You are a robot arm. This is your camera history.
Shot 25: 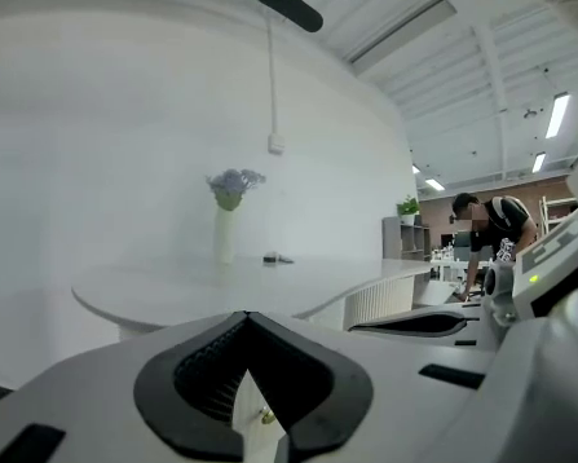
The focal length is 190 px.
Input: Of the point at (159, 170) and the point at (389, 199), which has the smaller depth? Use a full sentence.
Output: Of the point at (389, 199) and the point at (159, 170), the one nearer the lens is the point at (159, 170).
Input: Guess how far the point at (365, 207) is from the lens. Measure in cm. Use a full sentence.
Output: The distance between the lens and the point at (365, 207) is 143 cm.
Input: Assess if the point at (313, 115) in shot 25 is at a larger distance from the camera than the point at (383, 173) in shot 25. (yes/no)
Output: no
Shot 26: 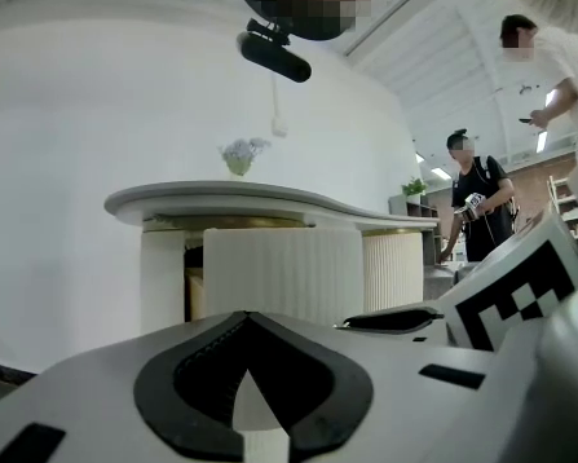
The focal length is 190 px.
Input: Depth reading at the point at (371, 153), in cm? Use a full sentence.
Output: The point at (371, 153) has a depth from the camera of 154 cm.
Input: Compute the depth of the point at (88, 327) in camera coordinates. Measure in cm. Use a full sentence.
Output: The camera is separated from the point at (88, 327) by 47 cm.
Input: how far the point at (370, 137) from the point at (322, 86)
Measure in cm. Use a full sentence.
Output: Measured in 3D, the distance from the point at (370, 137) to the point at (322, 86) is 60 cm.
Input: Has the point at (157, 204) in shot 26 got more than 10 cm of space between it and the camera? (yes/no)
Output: yes
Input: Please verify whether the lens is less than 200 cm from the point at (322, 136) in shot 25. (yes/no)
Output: yes
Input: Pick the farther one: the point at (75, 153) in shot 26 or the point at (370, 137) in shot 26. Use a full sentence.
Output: Seen from the camera, of the point at (75, 153) in shot 26 and the point at (370, 137) in shot 26 the further one is the point at (370, 137) in shot 26.
